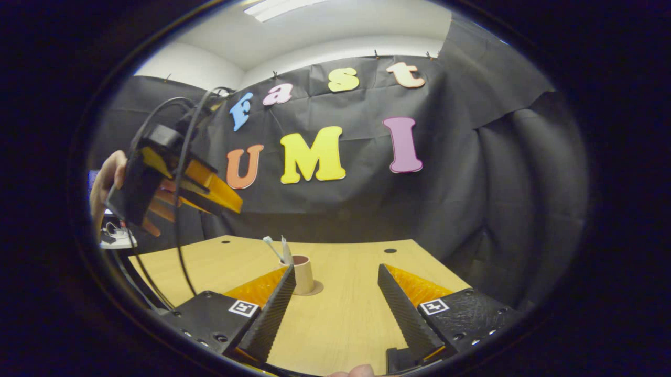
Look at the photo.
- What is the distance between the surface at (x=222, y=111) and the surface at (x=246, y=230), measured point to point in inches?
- Approximately 47.1in.
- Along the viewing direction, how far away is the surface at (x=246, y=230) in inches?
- Approximately 35.5in.
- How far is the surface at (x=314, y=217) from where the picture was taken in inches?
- Approximately 31.4in.
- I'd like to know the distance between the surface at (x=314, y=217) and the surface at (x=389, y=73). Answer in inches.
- Approximately 41.9in.
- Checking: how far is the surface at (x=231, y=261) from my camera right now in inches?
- Approximately 20.7in.
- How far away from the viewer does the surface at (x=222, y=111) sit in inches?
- Approximately 41.9in.
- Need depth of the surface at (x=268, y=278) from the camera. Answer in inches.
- Approximately 4.4in.
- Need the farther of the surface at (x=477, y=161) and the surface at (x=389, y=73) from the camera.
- The surface at (x=389, y=73).
